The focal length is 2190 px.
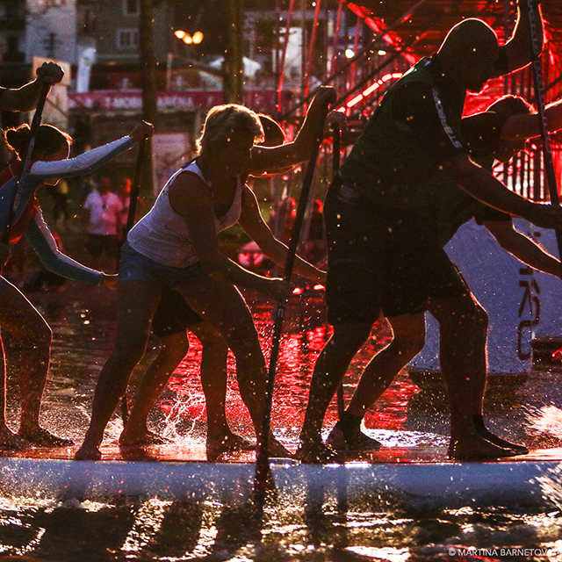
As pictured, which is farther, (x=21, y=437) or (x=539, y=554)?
(x=21, y=437)

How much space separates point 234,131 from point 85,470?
1.60 metres

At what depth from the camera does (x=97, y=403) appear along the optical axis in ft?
30.3

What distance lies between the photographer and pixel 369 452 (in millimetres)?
9266

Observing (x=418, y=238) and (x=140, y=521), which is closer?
(x=140, y=521)

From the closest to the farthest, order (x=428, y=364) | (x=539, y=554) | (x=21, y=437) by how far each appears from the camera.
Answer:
(x=539, y=554) < (x=21, y=437) < (x=428, y=364)

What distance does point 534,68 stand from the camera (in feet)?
29.0

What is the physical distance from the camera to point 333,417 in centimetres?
1235

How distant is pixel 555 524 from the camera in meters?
7.69

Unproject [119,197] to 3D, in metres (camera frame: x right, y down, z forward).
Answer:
(-2.79, -1.45, 37.87)

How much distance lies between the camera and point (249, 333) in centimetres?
921

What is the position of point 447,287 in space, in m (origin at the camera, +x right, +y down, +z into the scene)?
(0.70, 0.03, 9.21)

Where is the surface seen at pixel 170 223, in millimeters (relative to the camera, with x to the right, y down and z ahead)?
(-464, -242, 9219)

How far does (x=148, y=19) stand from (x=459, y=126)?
42795 mm

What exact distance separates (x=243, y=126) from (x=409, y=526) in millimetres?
1980

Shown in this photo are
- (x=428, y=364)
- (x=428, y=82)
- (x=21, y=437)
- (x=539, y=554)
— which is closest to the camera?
(x=539, y=554)

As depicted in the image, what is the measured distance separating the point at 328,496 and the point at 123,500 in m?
0.75

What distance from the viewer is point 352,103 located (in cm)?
2837

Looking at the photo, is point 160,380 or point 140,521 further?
point 160,380

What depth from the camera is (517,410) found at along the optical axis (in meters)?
12.8

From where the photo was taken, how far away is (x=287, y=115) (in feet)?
98.8

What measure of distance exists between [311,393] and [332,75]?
18.6 metres

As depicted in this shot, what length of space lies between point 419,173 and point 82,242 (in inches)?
1913
